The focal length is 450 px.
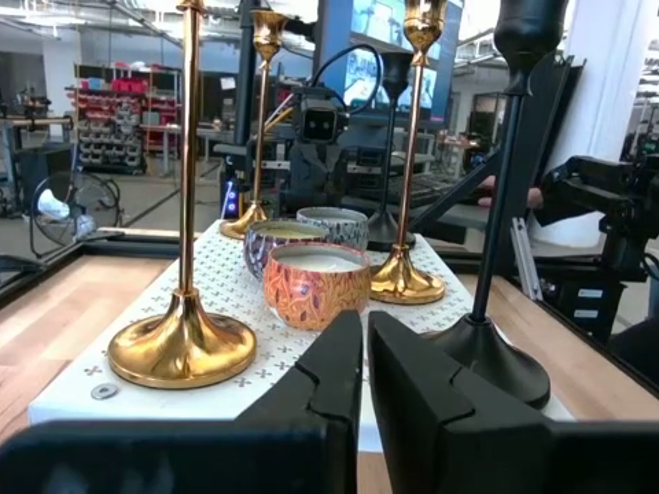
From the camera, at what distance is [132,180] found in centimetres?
420.1

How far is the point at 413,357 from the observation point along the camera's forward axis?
79 mm

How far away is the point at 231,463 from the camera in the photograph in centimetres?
3.6

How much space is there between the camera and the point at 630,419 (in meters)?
0.36

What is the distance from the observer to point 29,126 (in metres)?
3.45

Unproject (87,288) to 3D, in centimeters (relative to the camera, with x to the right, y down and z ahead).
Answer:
(-26.9, 4.6, 48.7)

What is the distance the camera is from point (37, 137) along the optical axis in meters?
3.69

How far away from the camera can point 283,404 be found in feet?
0.20

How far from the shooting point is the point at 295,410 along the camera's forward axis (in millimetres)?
61

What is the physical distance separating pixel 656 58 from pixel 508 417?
4.36 m

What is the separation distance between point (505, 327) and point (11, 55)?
4687mm

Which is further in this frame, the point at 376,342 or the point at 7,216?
the point at 7,216

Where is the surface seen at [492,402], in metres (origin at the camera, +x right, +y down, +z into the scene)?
(0.023, 0.022, 0.063)

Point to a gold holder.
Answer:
(181, 345)

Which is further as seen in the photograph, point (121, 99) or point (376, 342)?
point (121, 99)

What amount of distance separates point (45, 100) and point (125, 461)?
15.442 ft

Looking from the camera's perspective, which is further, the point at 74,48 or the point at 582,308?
the point at 74,48
